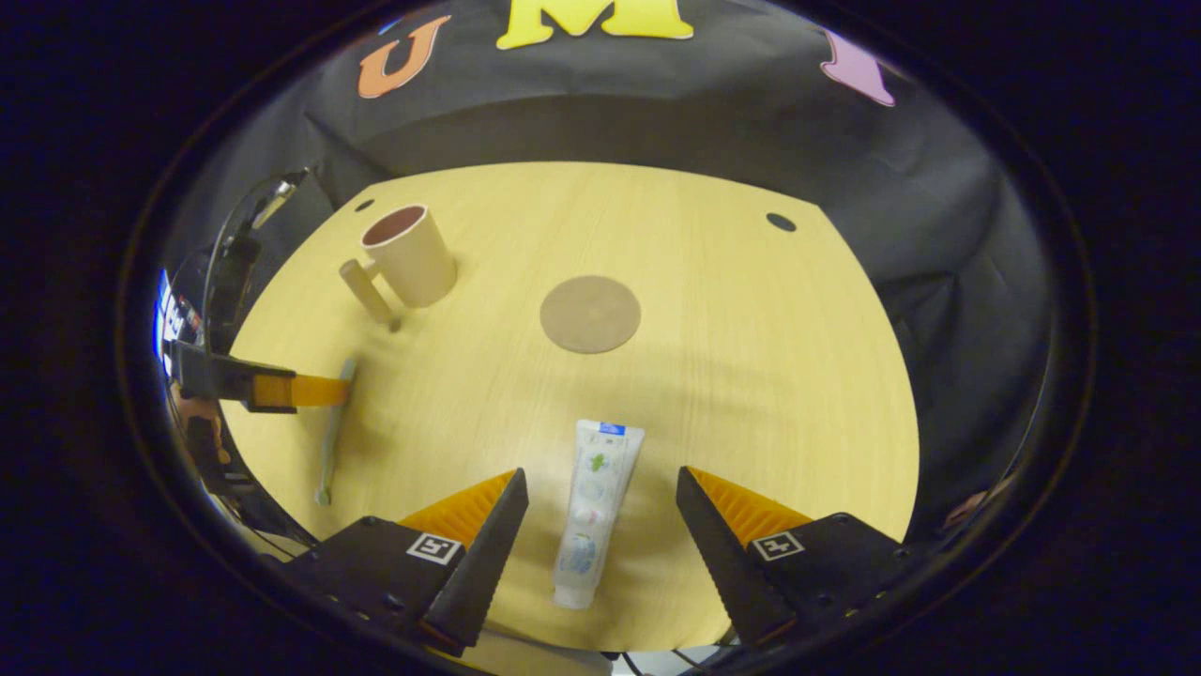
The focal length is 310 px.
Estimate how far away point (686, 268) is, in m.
0.285
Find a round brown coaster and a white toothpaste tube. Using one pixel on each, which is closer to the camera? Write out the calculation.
Round brown coaster: pixel (589, 306), depth ~ 25.9 cm
White toothpaste tube: pixel (606, 442), depth ~ 18.4 cm
Compare the depths: 18.4 < 25.9
Closer to the camera: white toothpaste tube
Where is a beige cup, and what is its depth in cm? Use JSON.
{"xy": [402, 240], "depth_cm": 19.2}
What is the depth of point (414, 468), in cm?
18.9
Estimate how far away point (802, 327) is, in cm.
24.4
